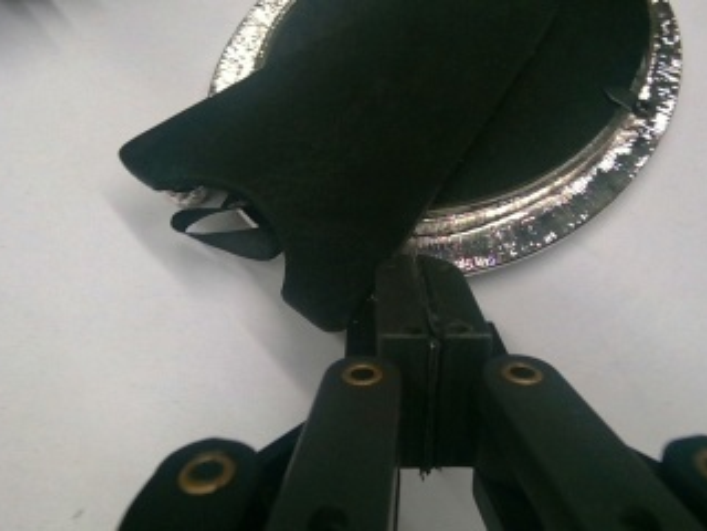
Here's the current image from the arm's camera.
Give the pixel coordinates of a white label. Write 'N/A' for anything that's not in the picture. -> N/A
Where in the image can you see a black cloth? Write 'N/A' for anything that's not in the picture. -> (370, 144)
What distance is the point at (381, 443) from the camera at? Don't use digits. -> Five centimetres.
